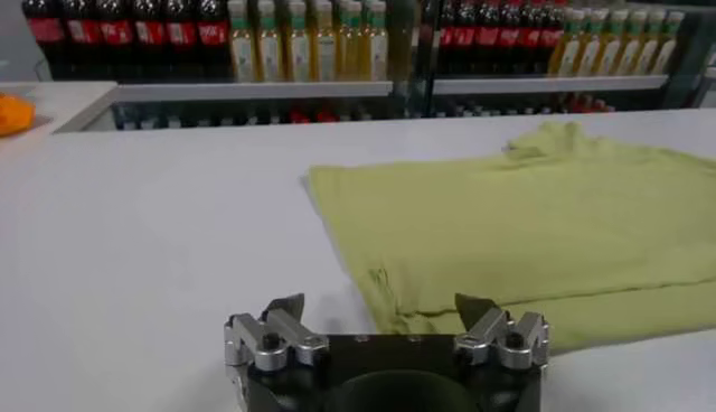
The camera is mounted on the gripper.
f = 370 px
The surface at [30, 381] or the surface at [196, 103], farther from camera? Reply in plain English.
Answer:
The surface at [196, 103] is deeper.
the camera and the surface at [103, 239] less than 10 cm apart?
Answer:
no
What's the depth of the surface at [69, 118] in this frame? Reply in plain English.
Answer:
Its depth is about 53.4 cm.
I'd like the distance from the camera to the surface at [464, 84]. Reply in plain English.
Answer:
107.9 cm from the camera.
